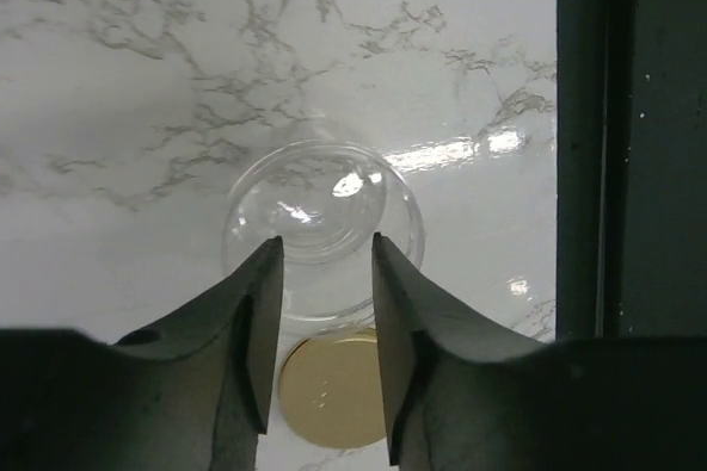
Distance of the round gold lid located at <331, 402> from the lens?
[A] 22.0 in [B] 10.9 in
[B]
